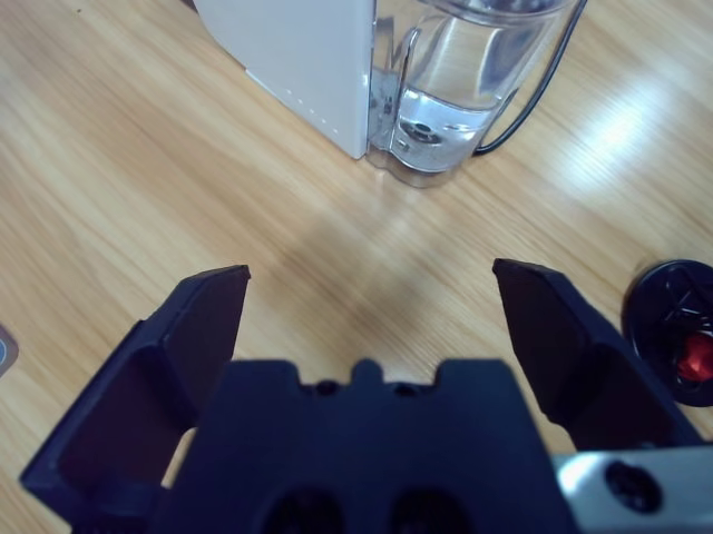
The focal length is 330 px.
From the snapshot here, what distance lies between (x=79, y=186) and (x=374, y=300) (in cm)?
24.3

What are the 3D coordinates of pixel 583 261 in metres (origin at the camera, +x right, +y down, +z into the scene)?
(0.168, -0.016, 0.256)

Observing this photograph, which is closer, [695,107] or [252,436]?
[252,436]

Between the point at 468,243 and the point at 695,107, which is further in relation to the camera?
the point at 695,107

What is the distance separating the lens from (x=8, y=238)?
24.0cm

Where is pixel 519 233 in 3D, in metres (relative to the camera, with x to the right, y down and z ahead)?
(0.120, -0.039, 0.258)

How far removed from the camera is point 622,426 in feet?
0.23

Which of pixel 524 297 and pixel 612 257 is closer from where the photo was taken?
pixel 524 297

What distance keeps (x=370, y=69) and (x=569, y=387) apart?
18.3 cm

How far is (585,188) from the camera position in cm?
26.7

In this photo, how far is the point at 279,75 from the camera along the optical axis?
0.24 m

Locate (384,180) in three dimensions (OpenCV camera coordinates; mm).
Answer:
(15, -81, 262)

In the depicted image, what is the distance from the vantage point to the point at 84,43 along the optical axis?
0.899 feet

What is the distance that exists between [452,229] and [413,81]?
11.3 cm

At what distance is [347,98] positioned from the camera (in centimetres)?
20.4

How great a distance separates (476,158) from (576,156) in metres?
0.09

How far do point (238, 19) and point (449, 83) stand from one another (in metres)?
0.16

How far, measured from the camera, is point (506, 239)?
257mm

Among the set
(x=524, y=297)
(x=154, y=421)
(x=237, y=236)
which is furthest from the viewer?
(x=237, y=236)

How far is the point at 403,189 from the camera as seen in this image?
0.26 m

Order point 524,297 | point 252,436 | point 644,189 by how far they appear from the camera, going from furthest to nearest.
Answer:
point 644,189, point 524,297, point 252,436

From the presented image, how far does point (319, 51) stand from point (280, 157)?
0.300ft

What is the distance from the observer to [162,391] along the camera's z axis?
0.251 ft
